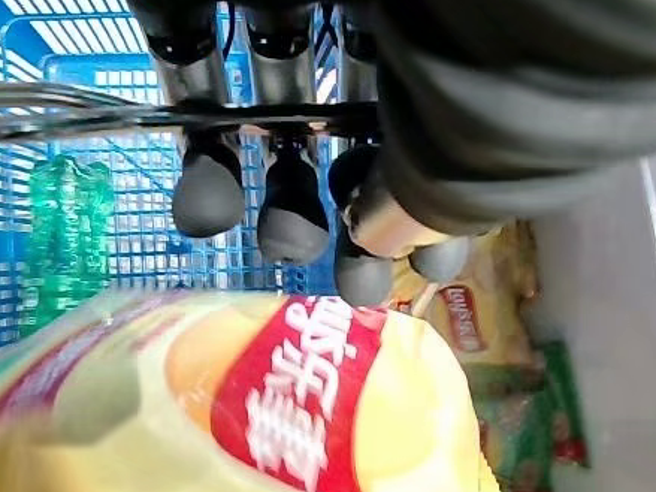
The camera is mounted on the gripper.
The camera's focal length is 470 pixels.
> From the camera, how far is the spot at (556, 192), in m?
0.073 metres
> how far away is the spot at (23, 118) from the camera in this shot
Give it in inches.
4.5 inches
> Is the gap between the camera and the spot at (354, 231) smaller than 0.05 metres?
no
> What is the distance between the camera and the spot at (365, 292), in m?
0.125 metres
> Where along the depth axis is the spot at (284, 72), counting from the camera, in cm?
12.3 centimetres
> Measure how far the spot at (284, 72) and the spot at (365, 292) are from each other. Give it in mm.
61 millimetres
